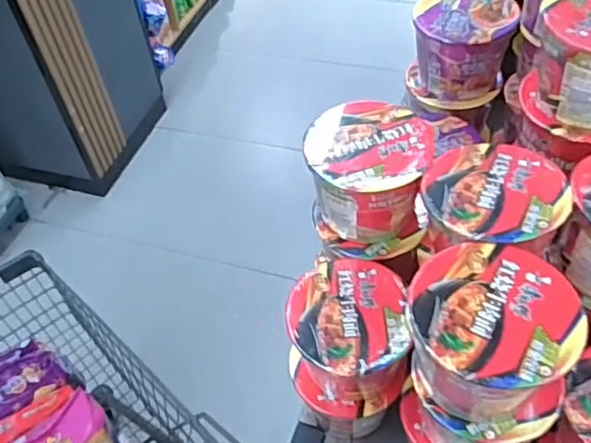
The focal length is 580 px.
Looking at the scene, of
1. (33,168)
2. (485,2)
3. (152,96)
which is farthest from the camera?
(152,96)

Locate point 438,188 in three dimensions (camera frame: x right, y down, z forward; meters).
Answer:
(0.140, -0.032, 0.569)

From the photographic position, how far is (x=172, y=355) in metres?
1.76

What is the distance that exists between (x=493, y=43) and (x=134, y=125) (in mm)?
1782

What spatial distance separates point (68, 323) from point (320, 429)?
0.78 meters

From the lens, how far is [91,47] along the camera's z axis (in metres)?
1.96

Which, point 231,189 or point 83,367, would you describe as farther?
point 231,189

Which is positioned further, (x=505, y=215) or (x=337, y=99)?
(x=337, y=99)

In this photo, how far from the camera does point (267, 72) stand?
8.675 ft

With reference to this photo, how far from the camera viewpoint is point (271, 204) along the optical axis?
2412 mm

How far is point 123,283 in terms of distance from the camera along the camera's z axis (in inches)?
70.78

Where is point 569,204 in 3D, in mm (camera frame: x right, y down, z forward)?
(246, -15, 528)

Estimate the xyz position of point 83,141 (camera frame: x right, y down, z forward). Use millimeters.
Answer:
(-743, -280, 2016)

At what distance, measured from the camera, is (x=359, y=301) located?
0.61 metres

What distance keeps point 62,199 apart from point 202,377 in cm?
96.5

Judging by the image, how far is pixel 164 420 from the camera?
118.9cm

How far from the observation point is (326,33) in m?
2.78

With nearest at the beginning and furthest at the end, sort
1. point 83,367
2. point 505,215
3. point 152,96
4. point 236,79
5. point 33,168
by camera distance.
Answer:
point 505,215
point 83,367
point 33,168
point 152,96
point 236,79

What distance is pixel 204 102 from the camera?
2.50m

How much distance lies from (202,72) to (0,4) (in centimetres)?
109.4

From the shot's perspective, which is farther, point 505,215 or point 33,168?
point 33,168

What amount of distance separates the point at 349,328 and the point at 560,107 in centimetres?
30.7

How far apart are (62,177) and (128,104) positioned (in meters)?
0.37
